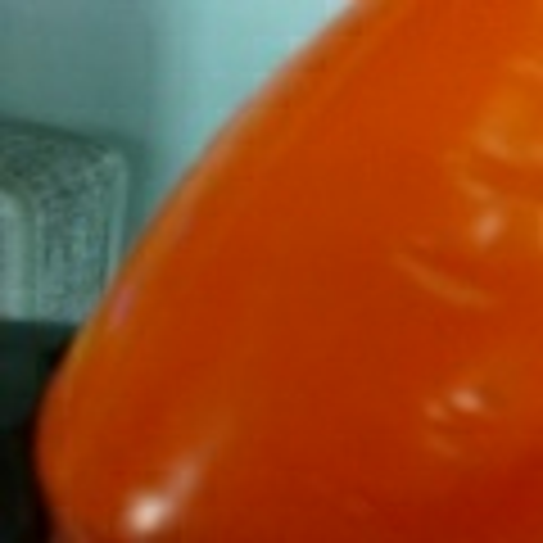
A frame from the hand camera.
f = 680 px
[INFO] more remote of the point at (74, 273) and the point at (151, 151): The point at (151, 151)
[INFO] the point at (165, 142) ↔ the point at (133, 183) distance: 2.5 cm
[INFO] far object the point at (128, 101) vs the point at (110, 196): The point at (128, 101)
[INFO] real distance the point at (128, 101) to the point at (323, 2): 9.0 cm
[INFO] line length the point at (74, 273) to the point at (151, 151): 11.3 cm
